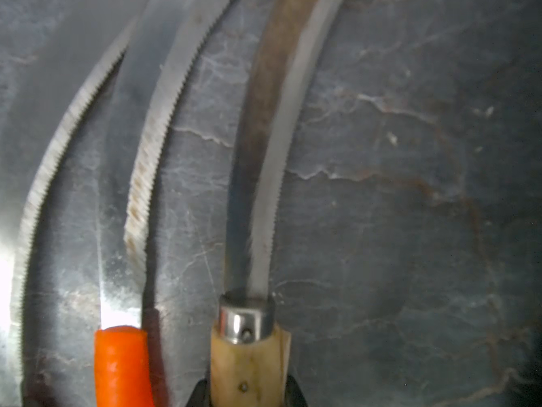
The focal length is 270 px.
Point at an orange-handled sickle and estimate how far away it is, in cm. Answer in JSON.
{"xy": [121, 369], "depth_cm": 8.4}
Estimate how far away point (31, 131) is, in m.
0.08
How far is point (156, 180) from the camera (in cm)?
8.2
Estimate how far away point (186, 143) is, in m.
0.08
